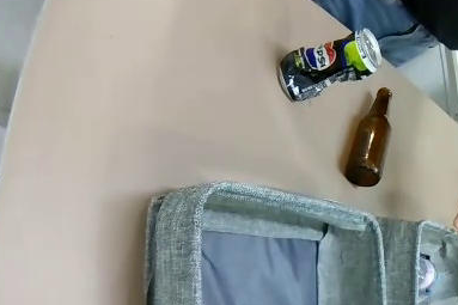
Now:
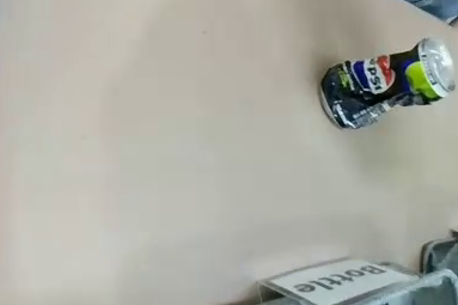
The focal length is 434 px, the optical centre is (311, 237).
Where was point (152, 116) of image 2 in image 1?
[158, 42]
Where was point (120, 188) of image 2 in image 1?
[126, 78]
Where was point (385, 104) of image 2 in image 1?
[327, 81]
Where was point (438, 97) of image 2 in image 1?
[367, 71]
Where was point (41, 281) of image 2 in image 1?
[52, 117]
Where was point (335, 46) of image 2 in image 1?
[294, 44]
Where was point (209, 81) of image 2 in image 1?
[201, 35]
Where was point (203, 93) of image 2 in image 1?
[195, 41]
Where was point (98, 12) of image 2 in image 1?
out of view
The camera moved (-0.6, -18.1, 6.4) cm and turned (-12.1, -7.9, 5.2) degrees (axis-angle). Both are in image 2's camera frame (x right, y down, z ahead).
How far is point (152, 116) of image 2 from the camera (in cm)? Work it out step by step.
In image 1: (158, 42)
Lens distortion: too large to triangulate
Depth by eye ≈ 31.0 cm
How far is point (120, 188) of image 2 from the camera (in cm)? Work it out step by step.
In image 1: (126, 78)
Lens distortion: too large to triangulate
Depth by eye ≈ 29.4 cm
